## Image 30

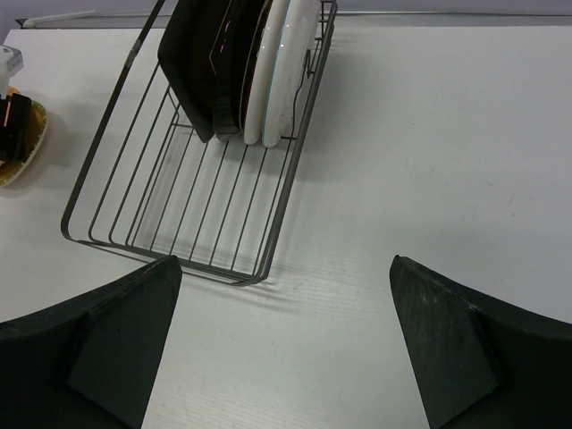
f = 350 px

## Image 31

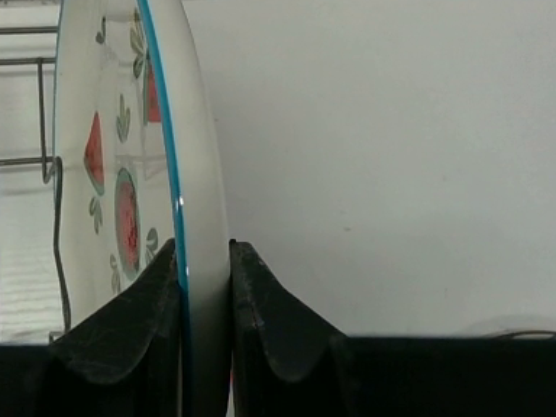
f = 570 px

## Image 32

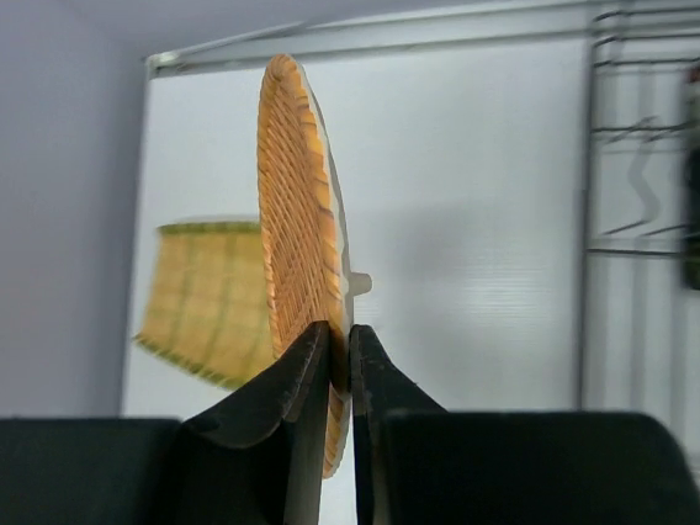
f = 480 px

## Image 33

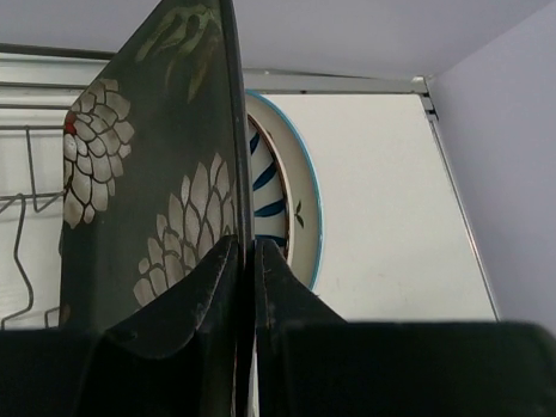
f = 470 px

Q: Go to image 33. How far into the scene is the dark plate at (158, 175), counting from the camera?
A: 19.3 cm.
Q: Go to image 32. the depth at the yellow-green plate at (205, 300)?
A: 49.5 cm.
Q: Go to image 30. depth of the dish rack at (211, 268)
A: 41.8 cm.
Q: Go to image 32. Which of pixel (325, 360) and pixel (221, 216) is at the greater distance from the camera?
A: Pixel (221, 216).
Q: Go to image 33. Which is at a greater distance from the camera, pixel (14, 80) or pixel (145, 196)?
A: Pixel (14, 80).
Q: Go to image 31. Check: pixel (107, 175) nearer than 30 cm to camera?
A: Yes.
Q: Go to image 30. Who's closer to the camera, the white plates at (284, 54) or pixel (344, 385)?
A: The white plates at (284, 54).
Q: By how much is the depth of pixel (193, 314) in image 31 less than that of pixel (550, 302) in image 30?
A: 25.5 cm.
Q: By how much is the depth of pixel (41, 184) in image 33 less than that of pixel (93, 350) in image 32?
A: 14.6 cm.
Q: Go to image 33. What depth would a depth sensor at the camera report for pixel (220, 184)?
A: 15.4 cm.
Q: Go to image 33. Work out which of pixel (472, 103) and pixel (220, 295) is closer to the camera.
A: Pixel (220, 295).
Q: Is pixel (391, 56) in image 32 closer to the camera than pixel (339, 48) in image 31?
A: No.
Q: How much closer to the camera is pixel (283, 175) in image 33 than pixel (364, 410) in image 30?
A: 7.6 cm.
